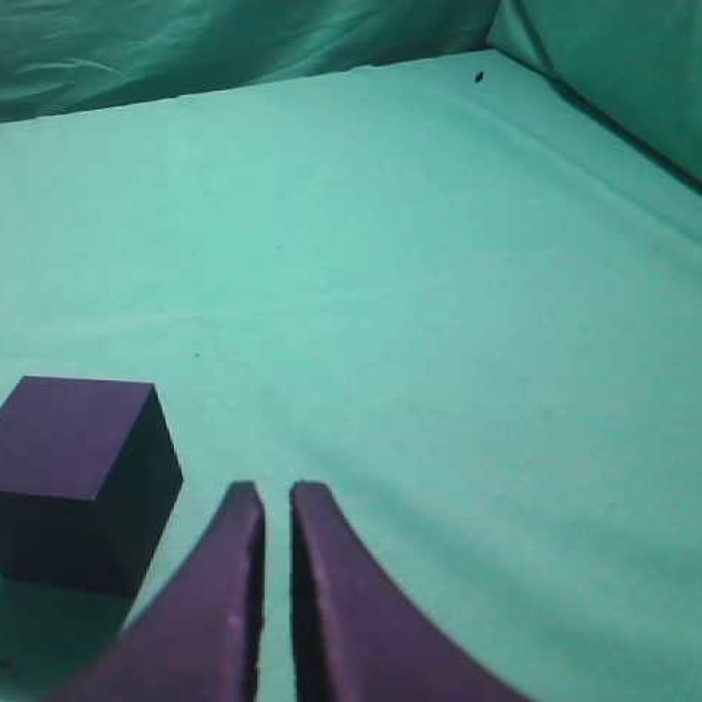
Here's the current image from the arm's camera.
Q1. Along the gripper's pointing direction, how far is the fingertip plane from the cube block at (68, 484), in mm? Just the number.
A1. 88

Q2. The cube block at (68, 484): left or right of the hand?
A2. left

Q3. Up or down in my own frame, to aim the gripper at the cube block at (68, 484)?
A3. down

